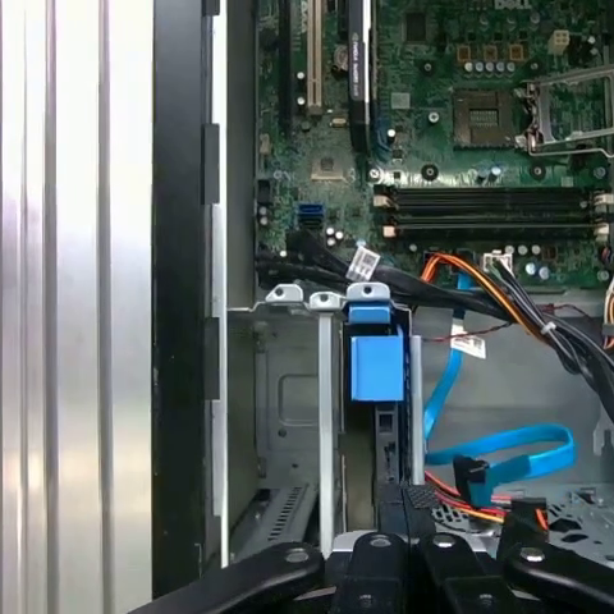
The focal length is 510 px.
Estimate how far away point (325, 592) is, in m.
0.102
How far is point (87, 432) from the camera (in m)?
0.363
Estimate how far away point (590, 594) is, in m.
0.097
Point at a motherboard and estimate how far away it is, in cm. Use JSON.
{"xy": [429, 127], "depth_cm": 35.2}
